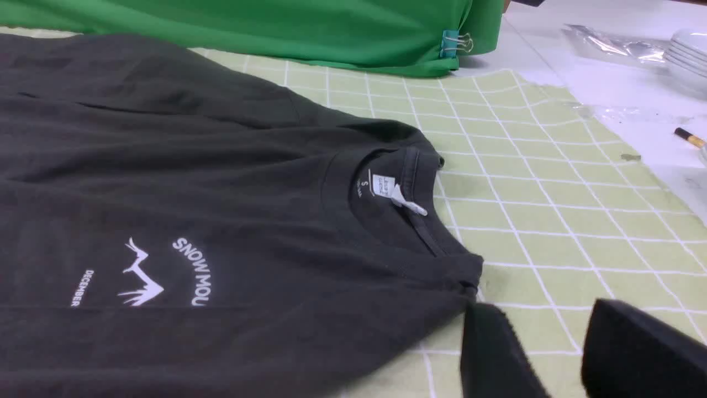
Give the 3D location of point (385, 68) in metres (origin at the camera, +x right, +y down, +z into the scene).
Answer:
(0.027, -0.172, 0.616)

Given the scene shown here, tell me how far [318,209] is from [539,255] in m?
0.168

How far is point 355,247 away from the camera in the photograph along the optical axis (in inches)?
13.70

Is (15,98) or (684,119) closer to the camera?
(15,98)

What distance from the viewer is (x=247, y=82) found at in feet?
1.669

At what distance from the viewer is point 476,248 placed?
0.369 metres

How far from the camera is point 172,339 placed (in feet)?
0.912

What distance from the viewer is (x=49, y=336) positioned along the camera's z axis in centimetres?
27.0

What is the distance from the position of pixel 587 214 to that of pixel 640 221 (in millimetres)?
46

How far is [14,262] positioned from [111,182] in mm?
93

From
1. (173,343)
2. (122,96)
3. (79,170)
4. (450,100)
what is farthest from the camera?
(450,100)

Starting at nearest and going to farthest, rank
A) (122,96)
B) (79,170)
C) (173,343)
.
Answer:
(173,343) < (79,170) < (122,96)

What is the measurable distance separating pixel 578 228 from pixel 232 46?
0.437 m

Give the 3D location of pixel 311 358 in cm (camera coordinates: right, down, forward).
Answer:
(-2.9, 8.2, 27.5)

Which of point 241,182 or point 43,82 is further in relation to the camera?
point 43,82

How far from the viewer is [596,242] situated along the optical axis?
392 millimetres

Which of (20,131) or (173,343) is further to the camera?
(20,131)

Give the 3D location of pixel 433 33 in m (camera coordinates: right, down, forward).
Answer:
(0.085, -0.211, 0.608)

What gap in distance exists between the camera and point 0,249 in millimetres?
315

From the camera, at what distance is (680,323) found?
33.3 cm

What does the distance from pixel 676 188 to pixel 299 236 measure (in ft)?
1.193

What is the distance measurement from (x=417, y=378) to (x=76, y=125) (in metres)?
0.343

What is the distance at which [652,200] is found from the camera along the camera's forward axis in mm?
451
